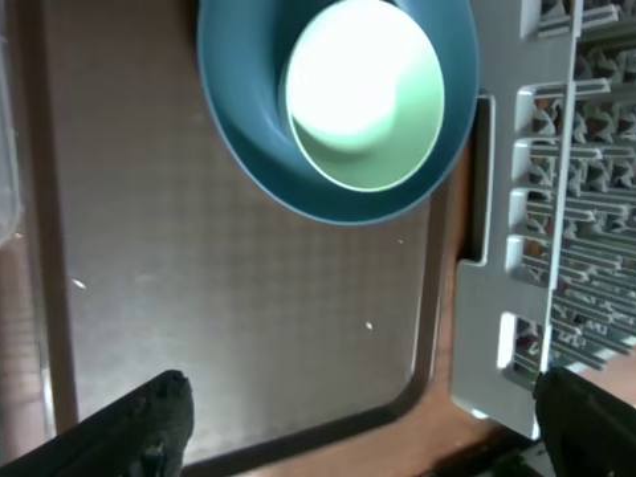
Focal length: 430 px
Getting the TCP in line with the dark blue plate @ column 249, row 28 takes seven centimetres left and seven centimetres up.
